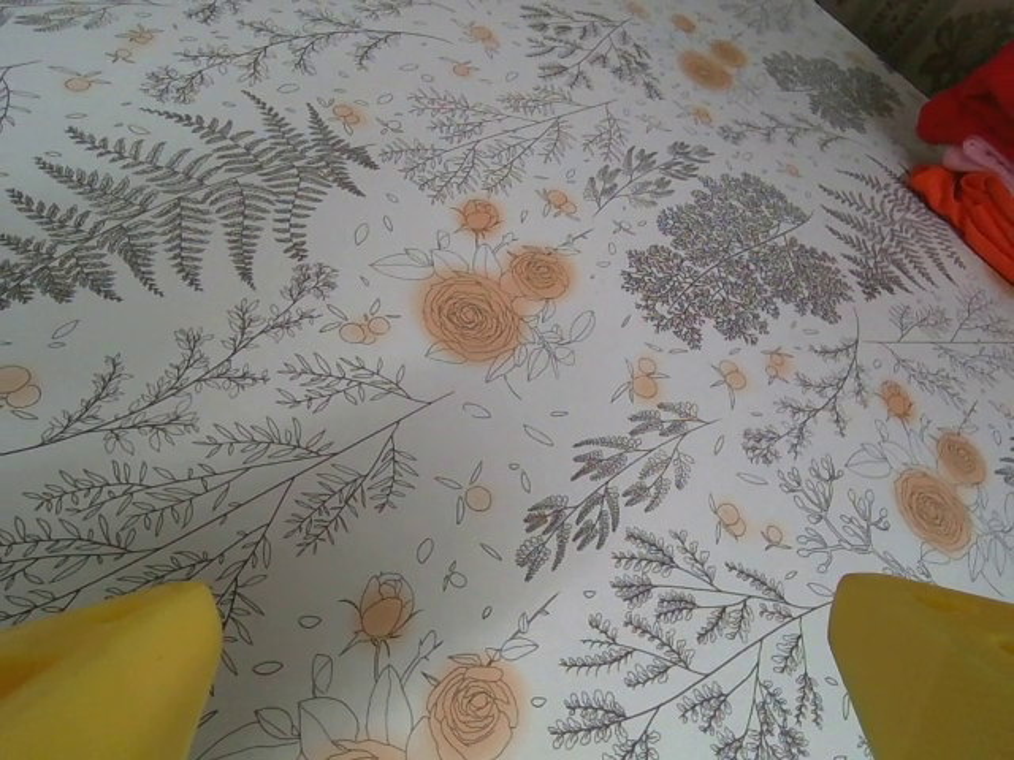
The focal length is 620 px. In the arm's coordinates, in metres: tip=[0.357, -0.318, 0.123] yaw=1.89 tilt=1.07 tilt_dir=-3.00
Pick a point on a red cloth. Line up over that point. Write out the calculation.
Red cloth: at (976, 106)
Spot straight below the gripper: (418, 695)
Error right in the image ≈ 0.309 m
Error up in the image ≈ 0.324 m
Image right, in the arm's axes = (cos(yaw), sin(yaw)) = (cos(1.89), sin(1.89)) = (-0.314, 0.949)
Image up, in the arm's axes = (-sin(yaw), cos(yaw)) = (-0.949, -0.314)
Move = error right * image right + error up * image up = 0.309 * (-0.314, 0.949) + 0.324 * (-0.949, -0.314) = (-0.405, 0.192) m
New position = tip + move = (0.357, -0.318) + (-0.405, 0.192) = (-0.048, -0.126) m
Length of the move = sqrt((-0.405)^2 + 0.192^2) = 0.448 m
Already lined up (within 0.02 m)? 0.448 >= 0.02, so no
